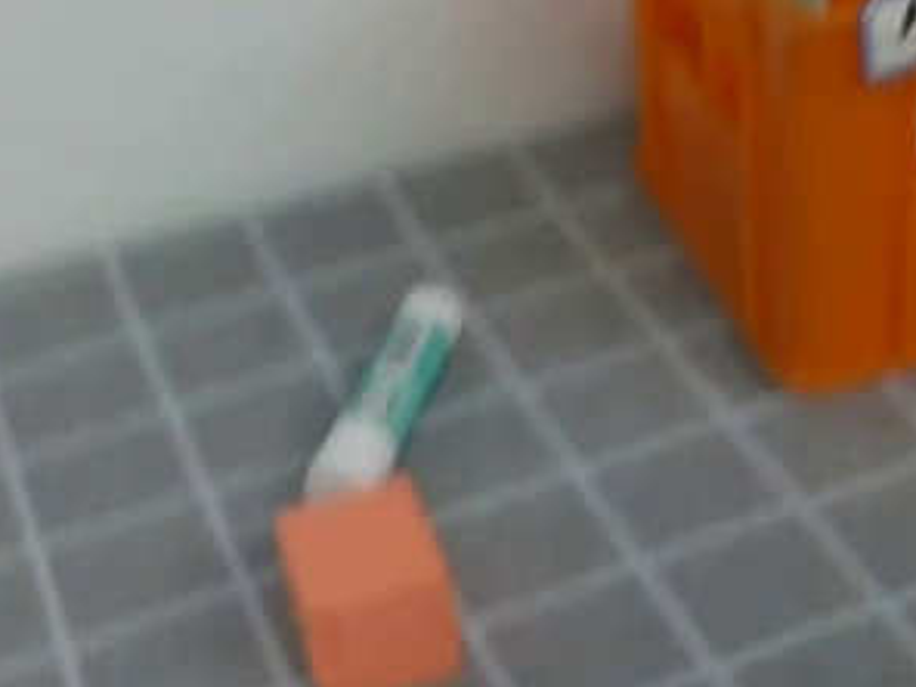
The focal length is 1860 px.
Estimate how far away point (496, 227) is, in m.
0.640
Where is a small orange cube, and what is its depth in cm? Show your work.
Pixel: (360, 555)
Edge pixels: (294, 615), (446, 570)
Apparent size = sqrt((446 - 294)^2 + (615 - 570)^2) = 159 px
True size ≈ 3.8 cm
Depth = focal length * true size / apparent size = 1860 * 3.8 / 159 = 44.5 cm
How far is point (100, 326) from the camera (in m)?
0.613
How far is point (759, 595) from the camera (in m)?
0.491
